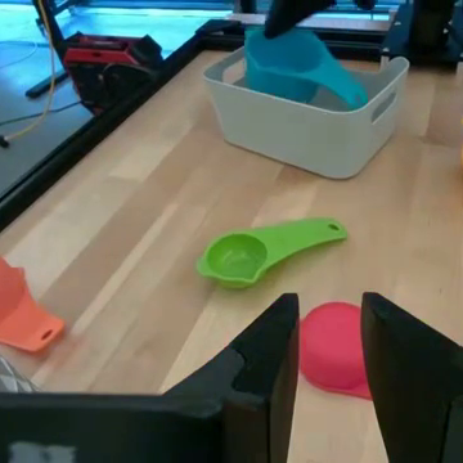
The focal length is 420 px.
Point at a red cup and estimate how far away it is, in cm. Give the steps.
Location: (332, 346)
Opposite edges: (325, 303), (337, 392)
Size in pixels = sqrt((337 - 325)^2 + (392 - 303)^2) = 90 px
Physical size ≈ 5.9 cm
Distance from the camera = focal length * physical size / size in pixels = 420 * 5.9 / 90 = 27.5 cm
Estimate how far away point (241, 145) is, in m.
0.48
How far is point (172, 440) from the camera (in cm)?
3.6
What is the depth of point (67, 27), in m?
3.23
